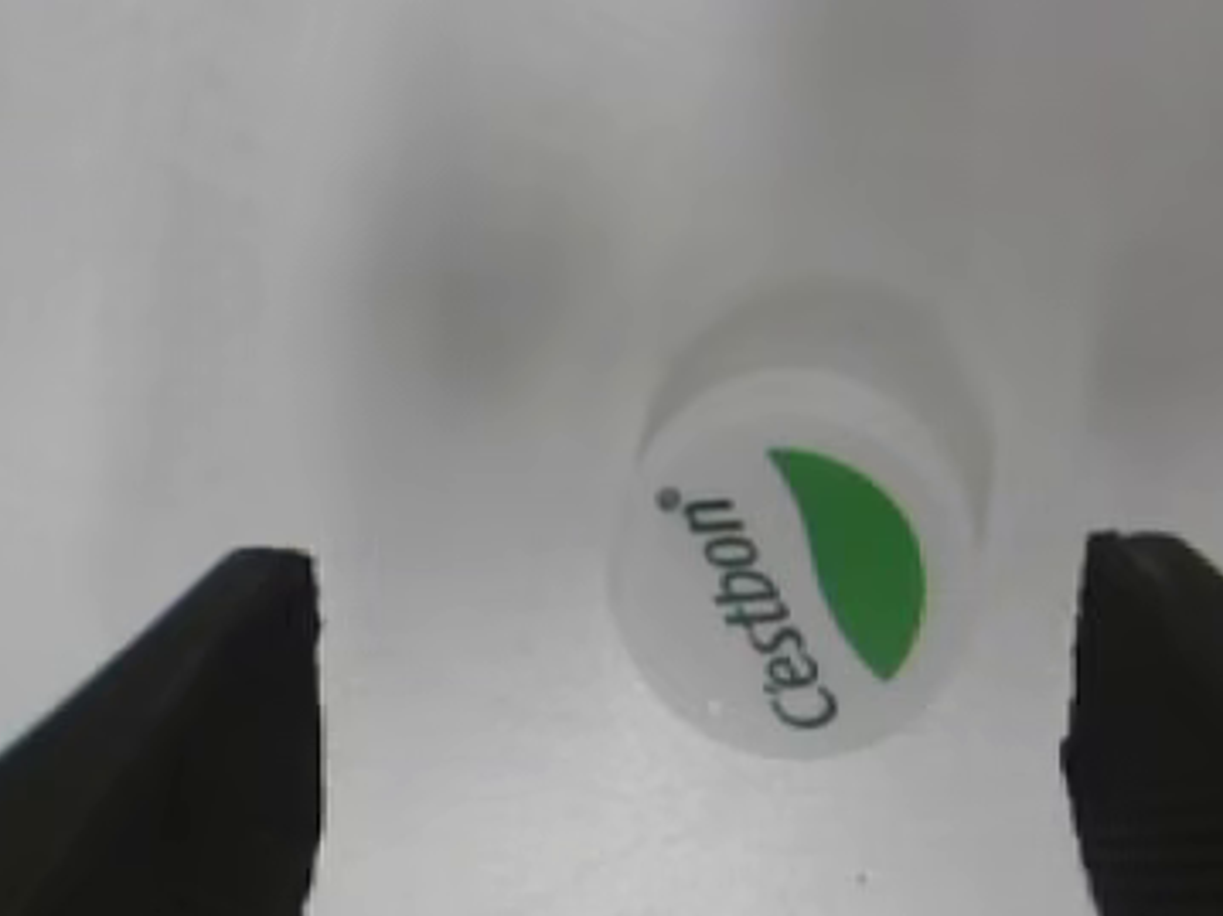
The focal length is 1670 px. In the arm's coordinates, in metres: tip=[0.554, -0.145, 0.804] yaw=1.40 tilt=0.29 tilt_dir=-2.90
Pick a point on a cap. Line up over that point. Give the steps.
Cap: pixel (802, 549)
Spot straight below the gripper: (729, 555)
Offset right in the picture ≈ 0.006 m
Offset up in the picture ≈ 0.001 m
Picture right, in the arm's axes = (cos(yaw), sin(yaw)) = (cos(1.40), sin(1.40)) = (0.170, 0.985)
Picture up, in the arm's axes = (-sin(yaw), cos(yaw)) = (-0.985, 0.170)
Move = offset right * picture right + offset up * picture up = 0.006 * (0.170, 0.985) + 0.001 * (-0.985, 0.170) = (0.000, 0.006) m
Goal = tip + move = (0.554, -0.145) + (0.000, 0.006) = (0.554, -0.139) m
Length of the move = sqrt(0.000^2 + 0.006^2) = 0.006 m
Lined up to begin with (within 0.02 m)? 0.006 < 0.02, so yes
